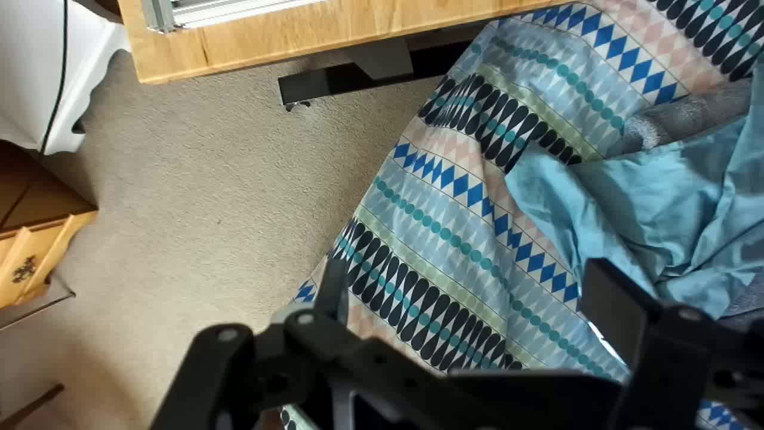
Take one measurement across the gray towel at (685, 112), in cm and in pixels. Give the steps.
Physical size ≈ 5.2 cm
Opposite edges: (681, 99), (693, 135)
Size in pixels = √((693 - 681)² + (135 - 99)²) = 38 px
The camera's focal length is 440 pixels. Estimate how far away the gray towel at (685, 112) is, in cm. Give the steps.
Distance = focal length · physical size / size in pixels = 440 · 5.2 / 38 = 60.2 cm
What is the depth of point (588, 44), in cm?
61.1
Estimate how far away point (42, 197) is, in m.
1.316
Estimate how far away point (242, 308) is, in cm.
149.5
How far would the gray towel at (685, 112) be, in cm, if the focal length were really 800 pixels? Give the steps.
Distance = focal length · physical size / size in pixels = 800 · 5.2 / 38 = 109.5 cm
